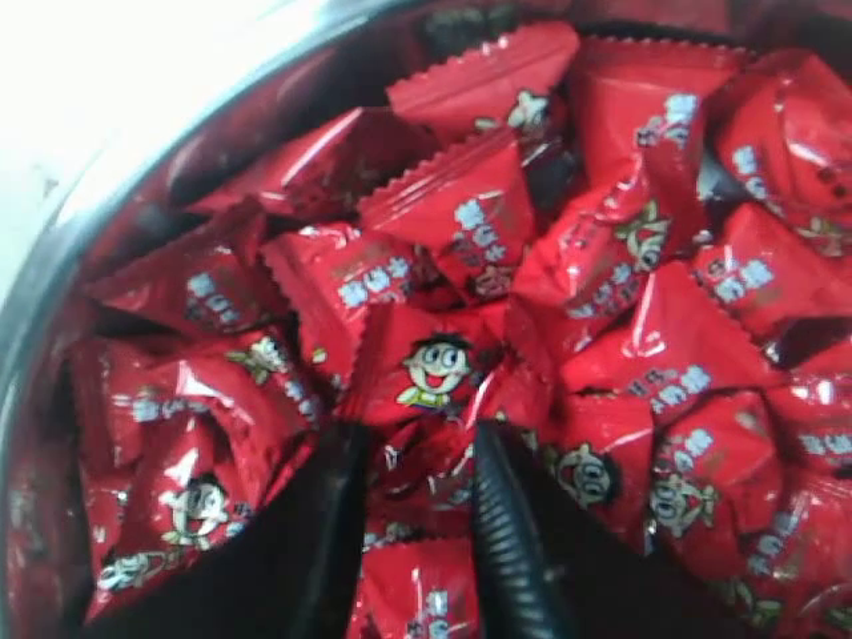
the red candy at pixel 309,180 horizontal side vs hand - Left.
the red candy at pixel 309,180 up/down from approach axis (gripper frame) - Up by 2.0 inches.
